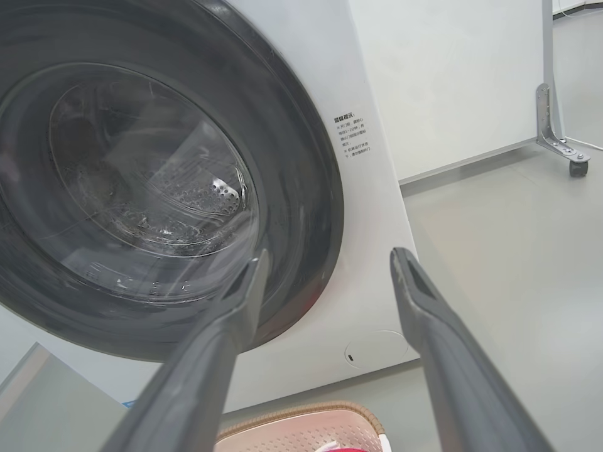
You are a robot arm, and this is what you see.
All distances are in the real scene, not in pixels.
The distance of pixel column 130, row 295 from pixel column 318, row 322 is about 27.6 centimeters.
Pixel column 68, row 58 and pixel column 362, row 136 sit about 29.1 centimeters from each other.
Relative to the camera, pixel column 68, row 58 sits at a depth of 31.8 centimeters.
Weighing pixel column 130, row 295 against pixel column 259, row 115 for camera distance, the nearer is pixel column 259, row 115.
Out of pixel column 298, row 383 and pixel column 458, row 177, closest to the camera is pixel column 298, row 383.
The range from the camera to pixel column 362, row 136 is 35.4 centimeters.
